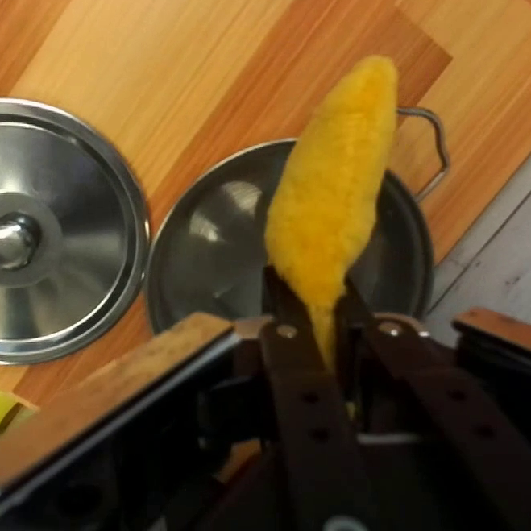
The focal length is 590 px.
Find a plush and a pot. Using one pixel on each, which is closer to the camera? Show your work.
Plush: at (333, 185), depth ≈ 14.5 cm
Pot: at (212, 250), depth ≈ 22.3 cm
Depths: 14.5 < 22.3
Answer: plush
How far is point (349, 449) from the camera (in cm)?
8.4
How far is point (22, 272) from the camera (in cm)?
21.5
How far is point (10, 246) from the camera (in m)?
0.21
